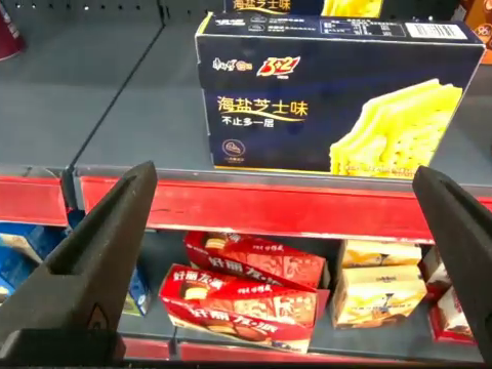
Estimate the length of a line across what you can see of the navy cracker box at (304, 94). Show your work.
Real span ≈ 15.1 cm
Edge pixels: (204, 89), (459, 102)
Span in pixels = √((459 - 204)² + (102 - 89)²) = 255 px
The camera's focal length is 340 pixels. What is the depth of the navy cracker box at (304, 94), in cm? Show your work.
Depth = focal length × real span / span in pixels = 340 × 15.1 / 255 = 20.1 cm
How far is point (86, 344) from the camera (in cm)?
6.1
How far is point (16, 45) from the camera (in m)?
0.381
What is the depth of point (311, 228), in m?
0.256
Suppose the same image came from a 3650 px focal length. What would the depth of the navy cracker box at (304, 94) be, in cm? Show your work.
Depth = focal length × real span / span in pixels = 3650 × 15.1 / 255 = 216.1 cm
